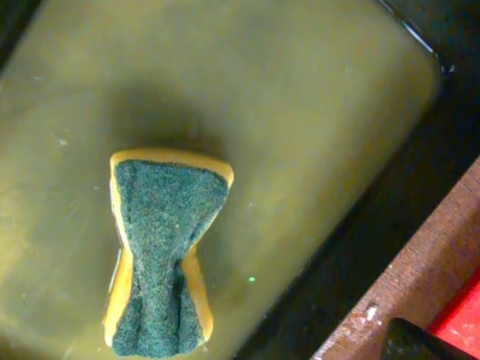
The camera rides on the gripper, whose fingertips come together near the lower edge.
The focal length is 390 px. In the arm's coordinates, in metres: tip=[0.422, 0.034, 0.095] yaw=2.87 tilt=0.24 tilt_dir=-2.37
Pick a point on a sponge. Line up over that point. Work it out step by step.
Sponge: at (169, 184)
Spot straight below the gripper: (169, 240)
Error right in the image ≈ 0.000 m
Error up in the image ≈ 0.025 m
Image right, in the arm's axes = (cos(yaw), sin(yaw)) = (cos(2.87), sin(2.87)) = (-0.963, 0.268)
Image up, in the arm's axes = (-sin(yaw), cos(yaw)) = (-0.268, -0.963)
Move = error right × image right + error up × image up = 0.000 × (-0.963, 0.268) + 0.025 × (-0.268, -0.963) = (-0.007, -0.024) m
New position = tip + move = (0.422, 0.034) + (-0.007, -0.024) = (0.415, 0.010) m
Distance to move = √((-0.007)² + (-0.024)²) = 0.025 m
Lined up before the move (within 0.02 m)? 0.025 ≥ 0.02, so no
